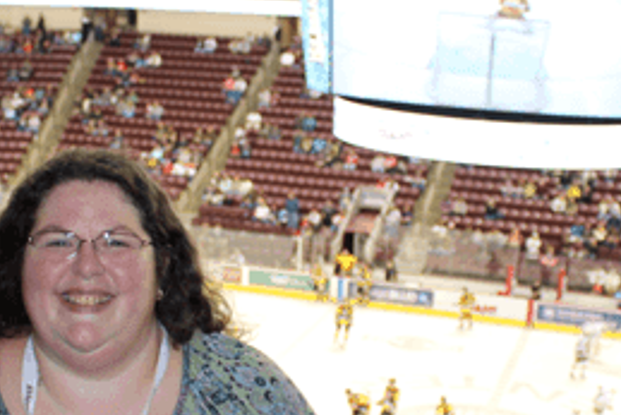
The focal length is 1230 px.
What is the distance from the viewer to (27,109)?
37.7 metres

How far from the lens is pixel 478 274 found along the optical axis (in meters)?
28.7

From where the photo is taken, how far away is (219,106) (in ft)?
124

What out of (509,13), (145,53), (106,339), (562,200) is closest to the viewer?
(106,339)

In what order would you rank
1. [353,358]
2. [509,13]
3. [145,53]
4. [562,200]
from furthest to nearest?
[145,53], [562,200], [353,358], [509,13]

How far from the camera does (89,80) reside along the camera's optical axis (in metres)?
39.8

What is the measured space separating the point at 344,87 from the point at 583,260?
36.0ft

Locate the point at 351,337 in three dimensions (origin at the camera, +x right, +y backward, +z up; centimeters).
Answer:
(87, -2619, -277)

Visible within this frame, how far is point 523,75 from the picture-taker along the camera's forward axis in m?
17.6

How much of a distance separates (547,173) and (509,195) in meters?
1.54

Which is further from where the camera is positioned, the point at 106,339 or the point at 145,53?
the point at 145,53

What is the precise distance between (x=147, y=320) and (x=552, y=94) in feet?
51.8

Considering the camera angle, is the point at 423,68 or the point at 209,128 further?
the point at 209,128

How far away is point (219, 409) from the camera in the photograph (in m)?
2.45

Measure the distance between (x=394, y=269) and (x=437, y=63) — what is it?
1177 centimetres

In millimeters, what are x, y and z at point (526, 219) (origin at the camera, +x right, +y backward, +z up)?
(5482, -31340, -314)

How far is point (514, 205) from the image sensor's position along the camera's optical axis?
31.9 meters

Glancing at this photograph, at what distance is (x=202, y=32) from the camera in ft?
142

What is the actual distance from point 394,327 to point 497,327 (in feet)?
8.06

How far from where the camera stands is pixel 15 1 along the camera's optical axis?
3926cm

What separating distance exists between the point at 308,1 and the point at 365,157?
49.4 ft

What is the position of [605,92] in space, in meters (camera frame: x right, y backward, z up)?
(4.26, -17.94, 1.65)

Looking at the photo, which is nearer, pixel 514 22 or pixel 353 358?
pixel 514 22
